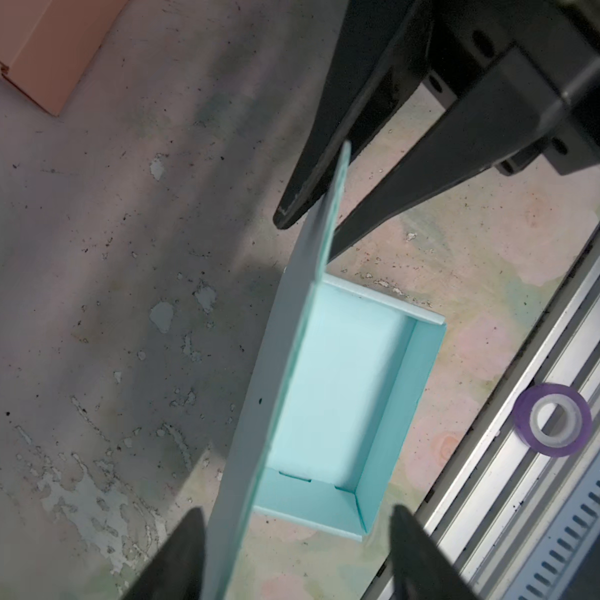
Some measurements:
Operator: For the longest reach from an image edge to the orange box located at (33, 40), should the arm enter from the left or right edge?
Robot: Right
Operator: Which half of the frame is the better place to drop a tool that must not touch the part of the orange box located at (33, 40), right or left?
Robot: Right
